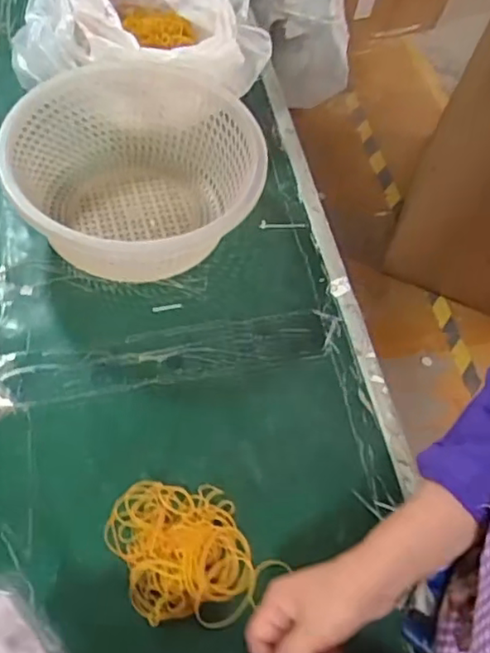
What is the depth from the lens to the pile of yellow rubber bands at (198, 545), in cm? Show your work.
Opposite edges: (126, 490), (239, 619)
Actual size across the line of sight: about 14.9 cm
Apparent size = sqrt((239 - 126)^2 + (619 - 490)^2) = 171 px
Focal length: about 620 px
Distance = focal length * actual size / apparent size = 620 * 14.9 / 171 = 54.0 cm
